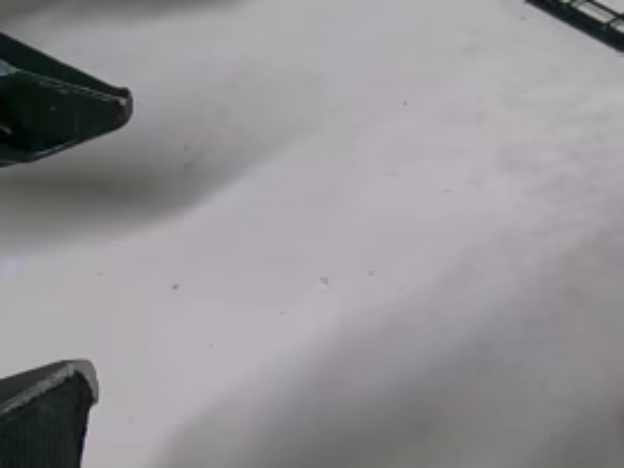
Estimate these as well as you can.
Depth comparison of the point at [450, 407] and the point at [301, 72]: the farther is the point at [301, 72].
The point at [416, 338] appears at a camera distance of 15.7 centimeters.
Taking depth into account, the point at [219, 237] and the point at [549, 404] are 7.4 centimeters apart.
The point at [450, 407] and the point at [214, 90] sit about 10.3 centimeters from each other.
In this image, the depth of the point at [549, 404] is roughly 14.2 centimeters.
